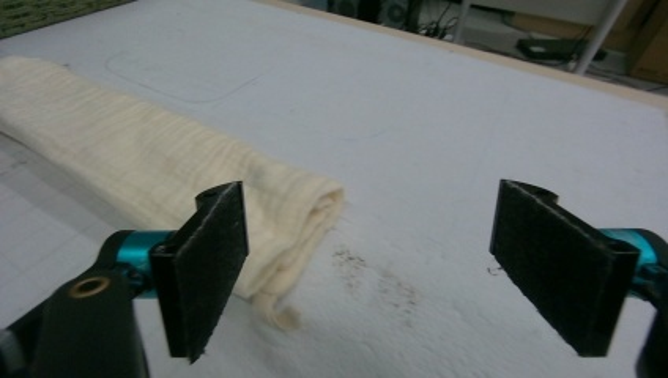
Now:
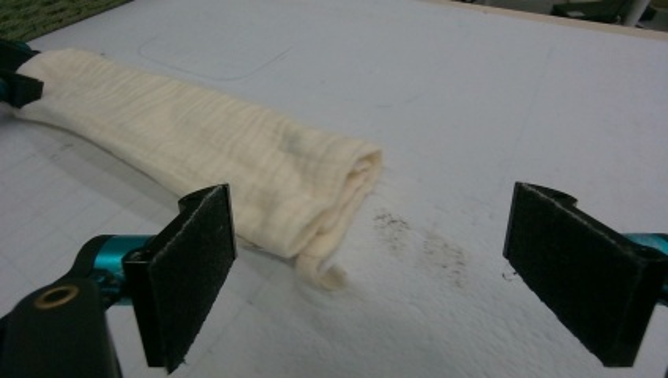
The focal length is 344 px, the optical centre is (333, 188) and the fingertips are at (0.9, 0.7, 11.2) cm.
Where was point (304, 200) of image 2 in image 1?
[266, 239]
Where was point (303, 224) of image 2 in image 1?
[263, 264]
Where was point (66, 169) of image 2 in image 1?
[18, 188]
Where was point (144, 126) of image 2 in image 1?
[108, 152]
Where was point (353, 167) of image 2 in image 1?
[315, 205]
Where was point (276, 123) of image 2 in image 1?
[242, 155]
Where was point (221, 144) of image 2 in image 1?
[186, 175]
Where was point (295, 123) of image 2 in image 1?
[261, 157]
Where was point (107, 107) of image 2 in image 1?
[70, 126]
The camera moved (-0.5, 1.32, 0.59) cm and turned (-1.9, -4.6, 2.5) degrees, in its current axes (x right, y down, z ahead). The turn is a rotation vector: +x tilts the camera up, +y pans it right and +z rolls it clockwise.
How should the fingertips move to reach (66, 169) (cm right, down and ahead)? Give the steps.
Same point in image 1: (18, 188)
Lens distortion: small
Without the rotation = (18, 188) rotated by (1.9, 4.6, -2.5) degrees = (65, 189)
Disparity in y = 189 - 169 = 20 px
Pixels from centre = 189 - 188 = 1 px
Depth = (focal length × move down - pixels from centre × move ahead) / disparity = (344 × 1.32 - 1 × 0.59) / 20 = (454.08 - 0.59) / 20 = 453.49 / 20 = 22.7 cm
Right of the camera ≈ -17.8 cm
Down from the camera ≈ -1.3 cm
Offset = (right, down, depth) - fingertips = (-17.8, -1.3, 22.7) - (0.9, 0.7, 11.2) = (-18.7, -2.0, 11.5) cm
Is that point where the fingertips would close? no
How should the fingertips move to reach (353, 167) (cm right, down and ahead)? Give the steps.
Same point in image 1: (315, 205)
Lens distortion: small
Without the rotation = (315, 205) rotated by (1.9, 4.6, -2.5) degrees = (343, 194)
Disparity in y = 194 - 167 = 27 px
Pixels from centre = 194 - 188 = 6 px
Depth = (focal length × move down - pixels from centre × move ahead) / disparity = (344 × 1.32 - 6 × 0.59) / 27 = (454.08 - 3.54) / 27 = 450.54 / 27 = 16.7 cm
Right of the camera = (x - centre x) × depth / focal length = (353 - 333) × 16.7 / 344 = 1.0 cm
Down from the camera = (y - centre y) × depth / focal length = (167 - 188) × 16.7 / 344 = -1.0 cm
Offset = (right, down, depth) - fingertips = (1.0, -1.0, 16.7) - (0.9, 0.7, 11.2) = (0.1, -1.7, 5.5) cm
Is that point where the fingertips would close? no
